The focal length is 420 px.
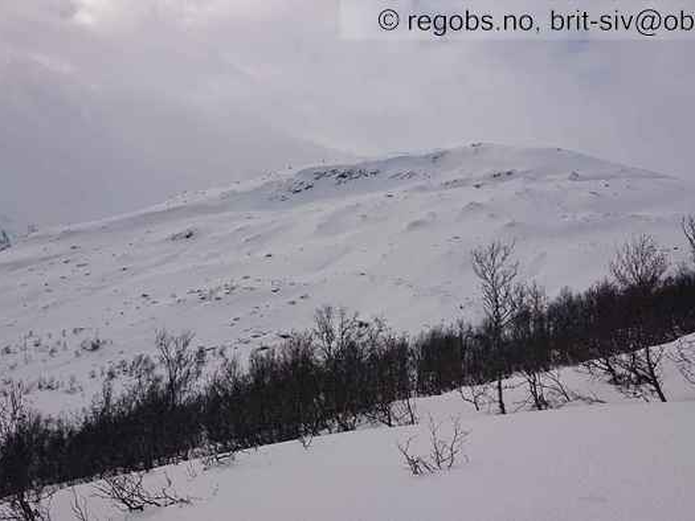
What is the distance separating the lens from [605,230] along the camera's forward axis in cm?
4571

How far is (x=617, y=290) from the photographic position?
28.5m

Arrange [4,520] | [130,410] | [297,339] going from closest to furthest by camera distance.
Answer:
[4,520]
[130,410]
[297,339]

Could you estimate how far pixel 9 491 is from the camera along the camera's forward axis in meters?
17.9

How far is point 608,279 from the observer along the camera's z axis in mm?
33601

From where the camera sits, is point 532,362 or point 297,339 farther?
point 297,339

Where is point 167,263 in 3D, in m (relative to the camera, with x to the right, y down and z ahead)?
(-21.71, 0.40, 51.20)

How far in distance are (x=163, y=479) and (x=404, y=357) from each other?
2054 centimetres

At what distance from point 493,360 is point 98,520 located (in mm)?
20520

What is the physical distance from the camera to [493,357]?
23336mm

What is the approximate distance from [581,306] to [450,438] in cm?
2839

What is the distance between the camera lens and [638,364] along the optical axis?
11.5 m

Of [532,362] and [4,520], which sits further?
[532,362]

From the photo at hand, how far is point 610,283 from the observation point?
1215 inches

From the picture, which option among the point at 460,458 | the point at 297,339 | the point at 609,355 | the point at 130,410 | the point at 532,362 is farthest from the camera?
the point at 297,339

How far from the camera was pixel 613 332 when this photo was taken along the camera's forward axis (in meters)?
14.2

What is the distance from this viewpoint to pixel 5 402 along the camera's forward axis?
78.6ft

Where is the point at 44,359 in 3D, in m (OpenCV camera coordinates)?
(-21.42, 6.98, 30.11)

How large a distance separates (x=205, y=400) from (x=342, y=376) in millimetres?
8117

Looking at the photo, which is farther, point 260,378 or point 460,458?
point 260,378

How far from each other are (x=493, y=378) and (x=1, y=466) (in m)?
23.4

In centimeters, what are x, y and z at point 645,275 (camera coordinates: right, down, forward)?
(995, 51, 1392)

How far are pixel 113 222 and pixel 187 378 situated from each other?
5216 cm
